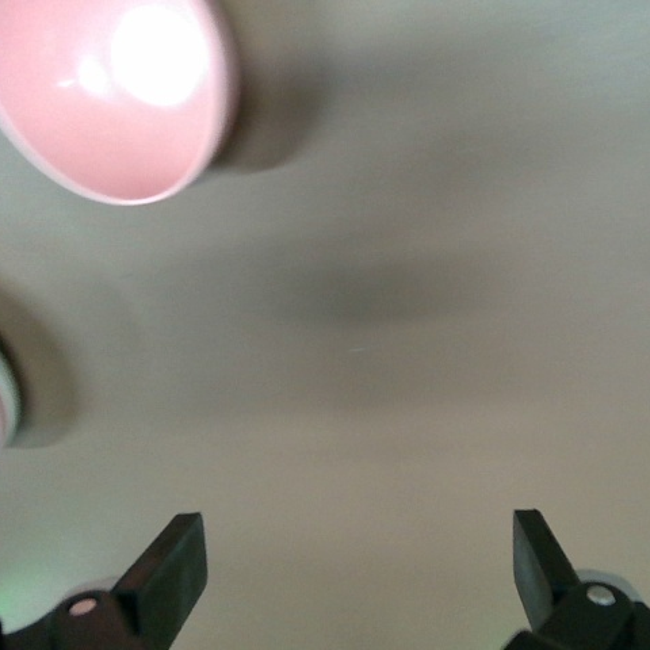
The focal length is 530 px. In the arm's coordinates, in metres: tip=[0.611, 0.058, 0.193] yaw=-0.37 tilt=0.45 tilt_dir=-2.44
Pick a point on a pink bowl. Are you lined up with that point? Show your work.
Pink bowl: at (96, 88)
Going straight down, the gripper lands at: (444, 272)
Error right in the image: about -0.204 m
Error up in the image: about 0.109 m
Image right, in the arm's axes = (cos(yaw), sin(yaw)) = (cos(-0.37), sin(-0.37)) = (0.932, -0.362)
Image up, in the arm's axes = (-sin(yaw), cos(yaw)) = (0.362, 0.932)
Move = error right * image right + error up * image up = -0.204 * (0.932, -0.362) + 0.109 * (0.362, 0.932) = (-0.151, 0.175) m
New position = tip + move = (0.611, 0.058) + (-0.151, 0.175) = (0.460, 0.233) m
Distance to move = sqrt((-0.151)^2 + 0.175^2) = 0.231 m
Lined up (within 0.02 m)? 0.231 >= 0.02, so no
